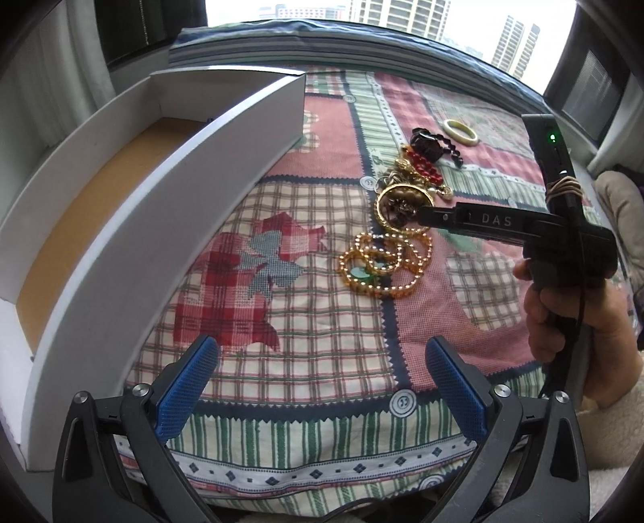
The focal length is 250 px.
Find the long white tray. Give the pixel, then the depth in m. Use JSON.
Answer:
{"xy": [133, 225], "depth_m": 0.127}

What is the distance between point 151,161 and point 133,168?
33 millimetres

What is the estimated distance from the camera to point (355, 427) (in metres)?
0.151

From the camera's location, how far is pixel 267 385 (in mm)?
167

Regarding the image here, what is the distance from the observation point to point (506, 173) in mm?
334

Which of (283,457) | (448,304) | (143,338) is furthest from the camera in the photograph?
(448,304)

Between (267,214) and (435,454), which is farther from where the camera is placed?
(267,214)

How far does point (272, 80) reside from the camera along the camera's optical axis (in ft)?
0.781

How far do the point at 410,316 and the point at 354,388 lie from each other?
3.24 inches

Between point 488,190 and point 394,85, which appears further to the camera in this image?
point 394,85

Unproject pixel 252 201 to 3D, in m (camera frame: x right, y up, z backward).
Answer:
(-0.072, 0.069, -0.251)

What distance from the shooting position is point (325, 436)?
0.478ft

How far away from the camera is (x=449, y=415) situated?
0.159 meters

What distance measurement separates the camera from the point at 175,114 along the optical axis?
0.334 m

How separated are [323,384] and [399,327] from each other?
3.18 inches

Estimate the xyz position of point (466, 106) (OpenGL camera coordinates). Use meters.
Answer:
(0.376, 0.413, -0.458)

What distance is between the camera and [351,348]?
0.188 m

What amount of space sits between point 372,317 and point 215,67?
38.3 centimetres

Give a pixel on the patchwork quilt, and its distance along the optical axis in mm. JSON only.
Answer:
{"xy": [322, 306], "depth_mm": 206}
